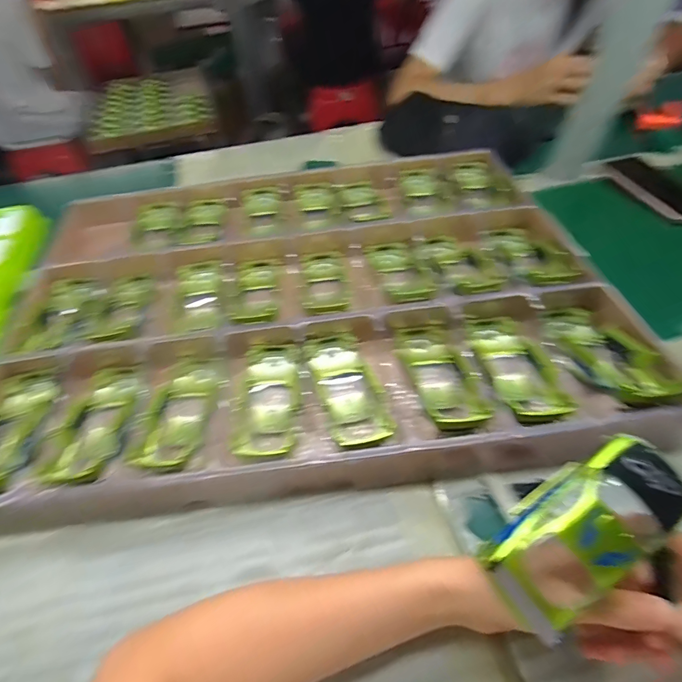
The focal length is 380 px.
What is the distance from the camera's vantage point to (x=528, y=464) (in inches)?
13.54

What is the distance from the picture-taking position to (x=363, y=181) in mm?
600

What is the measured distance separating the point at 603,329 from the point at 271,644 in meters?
0.411

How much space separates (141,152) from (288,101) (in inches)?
32.19

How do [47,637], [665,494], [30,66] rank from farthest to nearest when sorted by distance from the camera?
[30,66] → [47,637] → [665,494]

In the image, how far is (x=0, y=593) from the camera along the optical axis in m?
0.281

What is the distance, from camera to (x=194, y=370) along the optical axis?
39.5 centimetres

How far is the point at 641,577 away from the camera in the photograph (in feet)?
0.770

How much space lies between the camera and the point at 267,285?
0.469 meters

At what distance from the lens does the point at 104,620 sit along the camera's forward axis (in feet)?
0.925

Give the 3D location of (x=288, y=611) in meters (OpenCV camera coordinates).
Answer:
(-0.036, 0.176, 0.245)

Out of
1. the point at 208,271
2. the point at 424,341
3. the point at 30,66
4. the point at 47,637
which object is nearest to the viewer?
the point at 47,637

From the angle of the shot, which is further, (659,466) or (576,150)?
(576,150)

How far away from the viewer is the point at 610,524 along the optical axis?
0.715 ft

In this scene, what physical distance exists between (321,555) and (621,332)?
34.9 centimetres

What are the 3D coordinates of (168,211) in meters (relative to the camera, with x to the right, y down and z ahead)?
(-0.265, -0.198, 0.548)

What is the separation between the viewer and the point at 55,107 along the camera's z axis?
136.4 centimetres

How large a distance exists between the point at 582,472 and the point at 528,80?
2.542 ft

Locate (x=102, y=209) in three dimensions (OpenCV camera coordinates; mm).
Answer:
(-354, -195, 523)

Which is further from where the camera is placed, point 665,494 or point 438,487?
point 438,487

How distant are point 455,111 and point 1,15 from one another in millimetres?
1532

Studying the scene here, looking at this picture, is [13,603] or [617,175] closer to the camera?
[13,603]

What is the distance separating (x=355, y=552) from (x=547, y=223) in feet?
1.452
